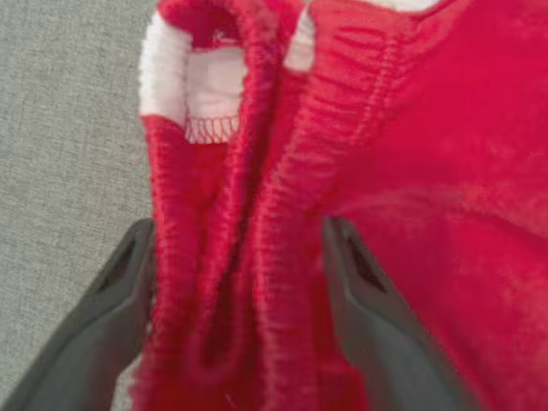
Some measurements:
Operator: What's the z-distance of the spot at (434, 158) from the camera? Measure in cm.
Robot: The depth is 13.3 cm.
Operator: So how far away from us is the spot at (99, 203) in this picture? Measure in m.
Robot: 0.152 m or so.
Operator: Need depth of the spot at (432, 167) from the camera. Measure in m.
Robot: The depth is 0.134 m.
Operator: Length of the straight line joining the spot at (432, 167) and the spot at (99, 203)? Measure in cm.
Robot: I get 10.8 cm.
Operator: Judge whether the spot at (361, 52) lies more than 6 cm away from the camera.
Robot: Yes.
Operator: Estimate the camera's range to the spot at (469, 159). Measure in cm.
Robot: It's about 13.4 cm away.
